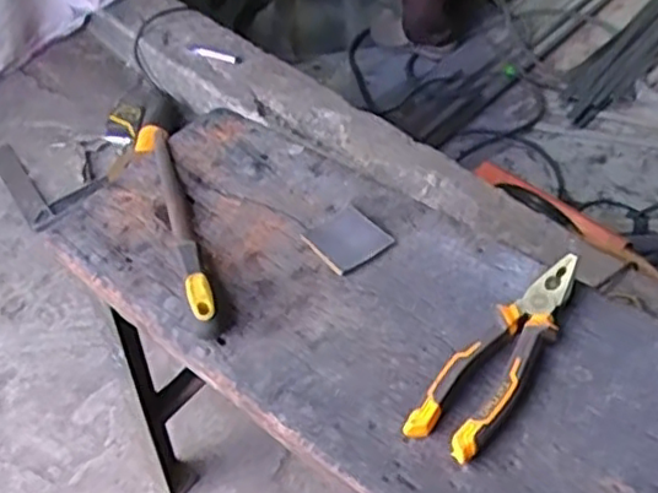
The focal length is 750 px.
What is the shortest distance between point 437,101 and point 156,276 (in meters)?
1.283

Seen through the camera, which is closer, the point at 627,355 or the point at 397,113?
the point at 627,355

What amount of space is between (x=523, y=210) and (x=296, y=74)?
518mm

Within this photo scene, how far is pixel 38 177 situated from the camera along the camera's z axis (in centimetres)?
144.5

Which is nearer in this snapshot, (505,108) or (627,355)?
(627,355)

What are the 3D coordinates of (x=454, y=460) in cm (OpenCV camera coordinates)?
(8.7, 14.8, 51.6)

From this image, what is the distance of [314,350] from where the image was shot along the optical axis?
605mm

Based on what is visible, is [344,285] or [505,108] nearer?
[344,285]

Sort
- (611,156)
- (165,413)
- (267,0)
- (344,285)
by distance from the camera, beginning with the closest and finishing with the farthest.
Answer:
(344,285) → (165,413) → (611,156) → (267,0)

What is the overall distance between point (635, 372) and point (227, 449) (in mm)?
609

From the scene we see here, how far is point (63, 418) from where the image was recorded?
3.550 ft

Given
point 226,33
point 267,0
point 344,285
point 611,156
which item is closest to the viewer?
point 344,285

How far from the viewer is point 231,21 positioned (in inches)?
82.25

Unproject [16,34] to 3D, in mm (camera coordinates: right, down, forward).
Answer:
(-696, -472, 1689)

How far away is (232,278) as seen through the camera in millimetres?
666

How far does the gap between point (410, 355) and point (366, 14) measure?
76.65 inches

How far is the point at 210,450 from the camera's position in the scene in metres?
1.010

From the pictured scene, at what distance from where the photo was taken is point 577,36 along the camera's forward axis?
6.385ft

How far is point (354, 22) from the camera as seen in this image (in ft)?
7.909

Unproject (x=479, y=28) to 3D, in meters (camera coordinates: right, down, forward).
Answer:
(0.403, -0.583, 2.002)

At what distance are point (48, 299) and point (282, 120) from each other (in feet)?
1.624

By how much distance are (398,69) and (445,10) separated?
0.700 ft

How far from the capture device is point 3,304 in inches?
49.34
